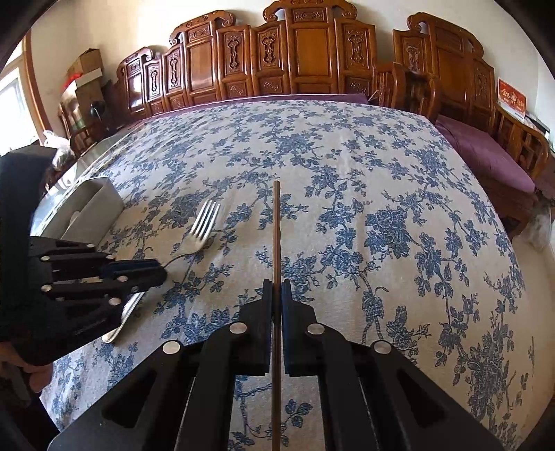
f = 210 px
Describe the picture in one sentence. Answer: A black gripper holds a thin wooden stick over a table with a blue and white floral cloth and a fork, with carved wooden benches behind it.
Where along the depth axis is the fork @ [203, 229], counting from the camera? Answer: 21.6 cm
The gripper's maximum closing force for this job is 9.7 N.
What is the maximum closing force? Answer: The maximum closing force is 9.7 N.
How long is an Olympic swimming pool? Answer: 50 metres
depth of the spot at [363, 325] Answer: 13.4 cm
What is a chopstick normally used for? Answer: A chopstick is normally used as one of a pair to pick up food.
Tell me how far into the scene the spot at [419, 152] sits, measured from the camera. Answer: 28.4 cm
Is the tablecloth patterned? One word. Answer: Yes
